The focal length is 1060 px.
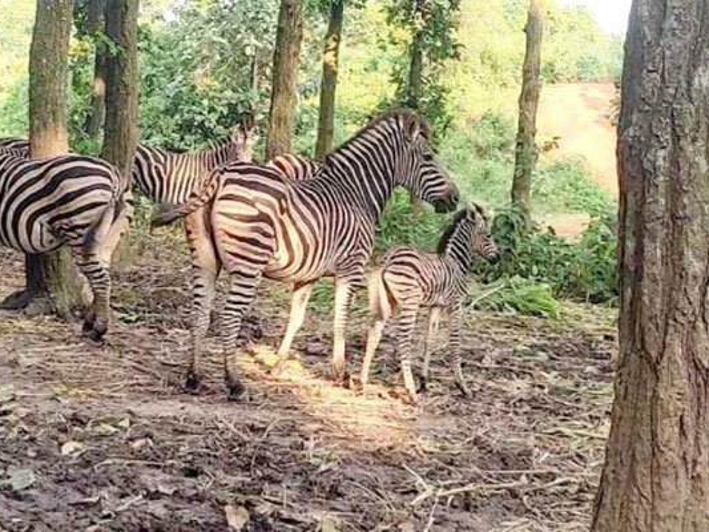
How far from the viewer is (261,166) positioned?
686 centimetres

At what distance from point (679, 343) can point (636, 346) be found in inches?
5.1

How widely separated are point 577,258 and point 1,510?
9915 mm

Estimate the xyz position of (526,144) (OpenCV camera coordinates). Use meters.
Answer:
(2.42, -1.72, 15.01)

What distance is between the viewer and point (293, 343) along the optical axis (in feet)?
27.9

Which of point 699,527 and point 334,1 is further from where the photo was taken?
point 334,1

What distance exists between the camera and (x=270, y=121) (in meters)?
12.9

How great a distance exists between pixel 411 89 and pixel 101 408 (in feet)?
41.2

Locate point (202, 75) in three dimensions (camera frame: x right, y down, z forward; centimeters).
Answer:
(-358, -451, 2485)

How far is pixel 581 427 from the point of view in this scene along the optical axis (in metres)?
6.54

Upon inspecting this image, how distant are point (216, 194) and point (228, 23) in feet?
61.7

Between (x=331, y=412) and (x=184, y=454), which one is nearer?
(x=184, y=454)

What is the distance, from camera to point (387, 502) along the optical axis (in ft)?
15.5

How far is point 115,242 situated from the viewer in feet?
26.7

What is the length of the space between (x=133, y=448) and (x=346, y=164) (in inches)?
126

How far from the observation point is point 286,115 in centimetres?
1274

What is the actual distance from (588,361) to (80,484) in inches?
212

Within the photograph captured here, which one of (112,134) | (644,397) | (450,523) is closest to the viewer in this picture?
(644,397)

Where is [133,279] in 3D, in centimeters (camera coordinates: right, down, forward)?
(-232, 15, 1102)

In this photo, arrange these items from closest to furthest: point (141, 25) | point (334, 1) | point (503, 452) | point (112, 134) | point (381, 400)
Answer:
1. point (503, 452)
2. point (381, 400)
3. point (112, 134)
4. point (334, 1)
5. point (141, 25)

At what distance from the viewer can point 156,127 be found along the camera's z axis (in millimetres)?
23816

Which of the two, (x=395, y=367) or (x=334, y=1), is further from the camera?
(x=334, y=1)

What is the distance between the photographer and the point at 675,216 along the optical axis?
2.96 metres
